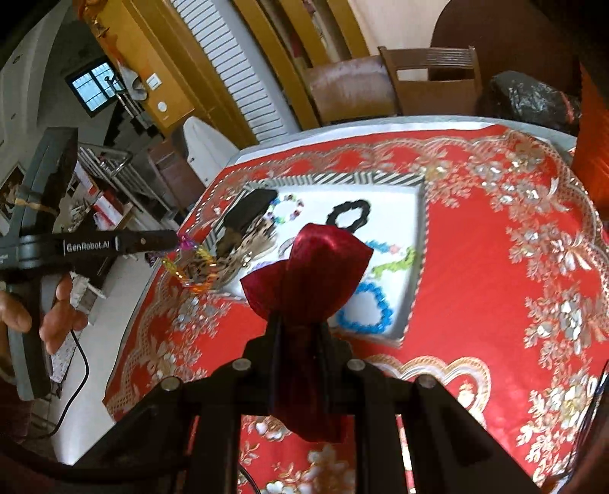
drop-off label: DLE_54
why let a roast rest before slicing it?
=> Resting helps the meat hold on to its juices when it's cut.
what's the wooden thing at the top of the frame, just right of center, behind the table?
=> A wooden chair
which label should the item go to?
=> DLE_54
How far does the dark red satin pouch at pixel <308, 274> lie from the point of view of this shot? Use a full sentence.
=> The dark red satin pouch at pixel <308, 274> has a depth from the camera of 0.117 m.
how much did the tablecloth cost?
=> Can't tell from the photo
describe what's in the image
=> A gripper holds a shiny dark red fabric item over a table with a red floral cloth and a tray of bracelets, while a hand holds a black device at the left.
